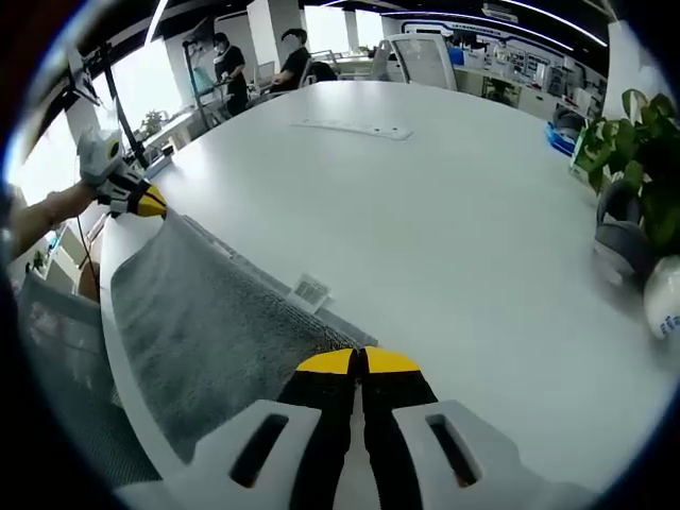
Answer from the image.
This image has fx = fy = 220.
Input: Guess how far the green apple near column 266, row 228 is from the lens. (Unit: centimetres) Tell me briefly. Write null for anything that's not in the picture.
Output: null
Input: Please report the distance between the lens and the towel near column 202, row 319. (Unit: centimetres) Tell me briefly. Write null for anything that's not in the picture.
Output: Close to 16.5 centimeters.
